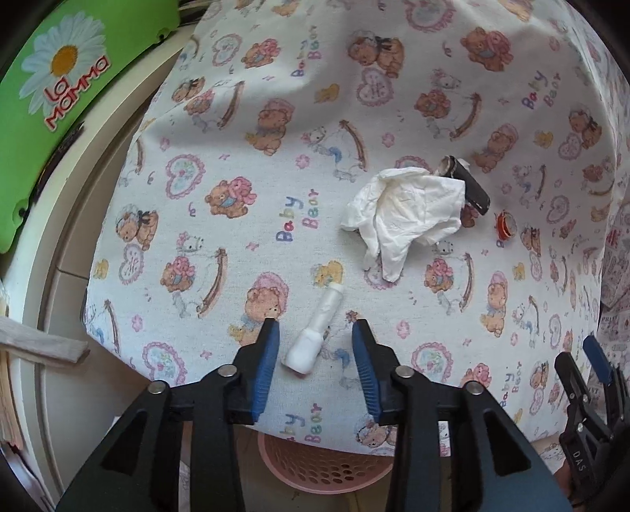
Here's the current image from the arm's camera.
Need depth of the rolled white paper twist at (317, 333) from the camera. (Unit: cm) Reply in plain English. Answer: 12.9 centimetres.
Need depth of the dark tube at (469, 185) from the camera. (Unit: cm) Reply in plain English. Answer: 12.2 centimetres.
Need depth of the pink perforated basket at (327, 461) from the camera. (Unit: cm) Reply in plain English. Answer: 34.8 centimetres.
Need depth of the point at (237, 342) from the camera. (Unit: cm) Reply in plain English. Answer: 12.5 centimetres.
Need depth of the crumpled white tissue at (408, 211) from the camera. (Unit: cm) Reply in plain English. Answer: 12.9 centimetres.
